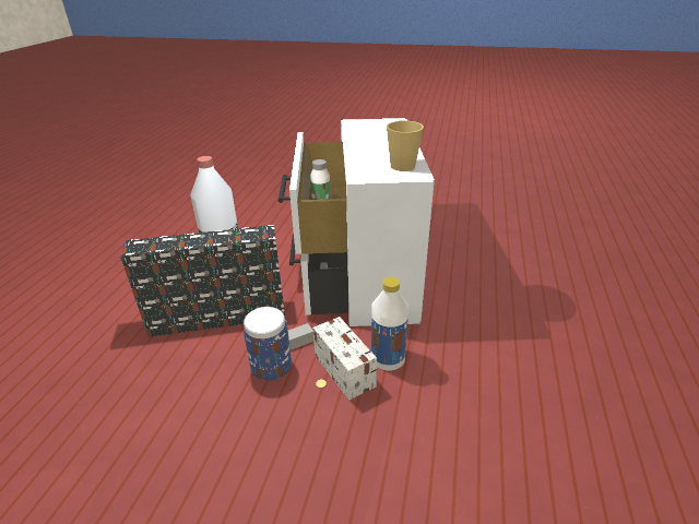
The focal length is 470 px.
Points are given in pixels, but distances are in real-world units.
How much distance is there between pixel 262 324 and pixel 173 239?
0.857ft

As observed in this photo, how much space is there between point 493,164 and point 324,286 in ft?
3.363

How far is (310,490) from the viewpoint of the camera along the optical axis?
710 mm

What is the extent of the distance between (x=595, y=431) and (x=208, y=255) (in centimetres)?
75.7

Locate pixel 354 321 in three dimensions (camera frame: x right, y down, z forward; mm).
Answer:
(10, 127, 1003)

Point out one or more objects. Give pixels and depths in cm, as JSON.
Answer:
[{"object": "cup", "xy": [403, 144], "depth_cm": 82.9}, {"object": "block", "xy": [300, 336], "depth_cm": 94.9}, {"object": "box", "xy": [345, 357], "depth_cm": 83.0}]

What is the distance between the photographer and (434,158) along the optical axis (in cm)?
177.2

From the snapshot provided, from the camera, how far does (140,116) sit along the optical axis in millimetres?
2263

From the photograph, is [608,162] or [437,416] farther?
[608,162]

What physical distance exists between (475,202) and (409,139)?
715mm

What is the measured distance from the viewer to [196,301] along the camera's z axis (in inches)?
37.96

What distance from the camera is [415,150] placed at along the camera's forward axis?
0.844 metres

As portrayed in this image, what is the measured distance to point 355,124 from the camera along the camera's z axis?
1.086 m

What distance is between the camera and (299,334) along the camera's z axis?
3.121 ft

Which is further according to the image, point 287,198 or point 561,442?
point 287,198

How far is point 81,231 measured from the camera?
136.0 cm

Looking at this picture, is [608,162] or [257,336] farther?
[608,162]

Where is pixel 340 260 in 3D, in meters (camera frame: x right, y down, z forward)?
(-0.023, -0.004, 1.187)
